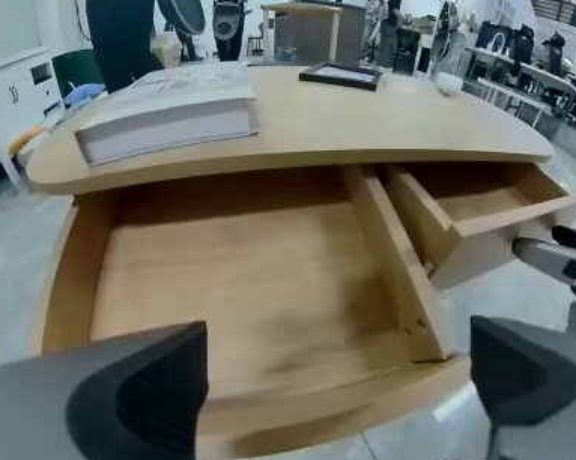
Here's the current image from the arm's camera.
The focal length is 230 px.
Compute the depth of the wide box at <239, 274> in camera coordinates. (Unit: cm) 24.3 cm.
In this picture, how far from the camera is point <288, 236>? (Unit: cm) 26.7 cm.
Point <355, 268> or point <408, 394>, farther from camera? Point <355, 268>.
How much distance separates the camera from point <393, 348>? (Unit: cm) 18.9 cm.
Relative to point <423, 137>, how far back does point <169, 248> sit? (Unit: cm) 4.9 cm.
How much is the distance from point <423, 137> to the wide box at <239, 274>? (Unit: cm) 25.3 cm.
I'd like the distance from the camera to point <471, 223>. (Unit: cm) 14.4 cm.
